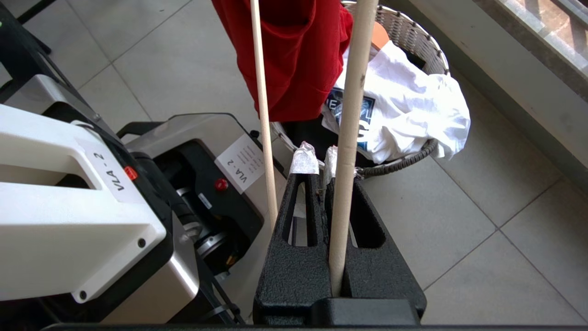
What's the depth of the surface at (371, 93) in this frame? A rough figure will do. Write numbers in words.
Answer:
fifty-six centimetres
Determine the distance from the surface at (572, 111) to the wicker laundry basket at pixel (414, 43). A rough figure will do. Write numbers in words.
Answer:
forty-two centimetres
What's the distance from my viewpoint to the surface at (232, 98)? A rough figure will do. Write numbers in words.
Answer:
ninety-nine centimetres
